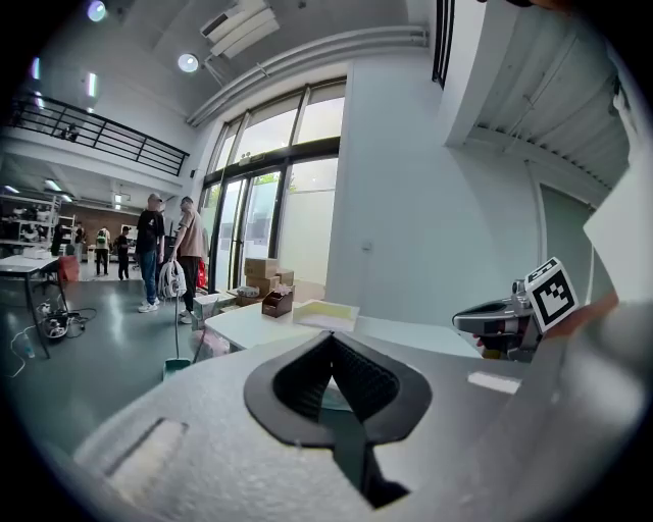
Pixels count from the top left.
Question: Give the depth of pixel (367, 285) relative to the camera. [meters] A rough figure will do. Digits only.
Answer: 1.4

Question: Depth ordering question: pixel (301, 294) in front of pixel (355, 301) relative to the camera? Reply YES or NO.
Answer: NO.

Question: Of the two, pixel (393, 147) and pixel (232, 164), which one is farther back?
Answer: pixel (232, 164)

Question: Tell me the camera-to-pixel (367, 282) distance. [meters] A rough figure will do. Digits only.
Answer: 1.4

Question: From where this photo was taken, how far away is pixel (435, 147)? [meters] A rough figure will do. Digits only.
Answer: 1.2

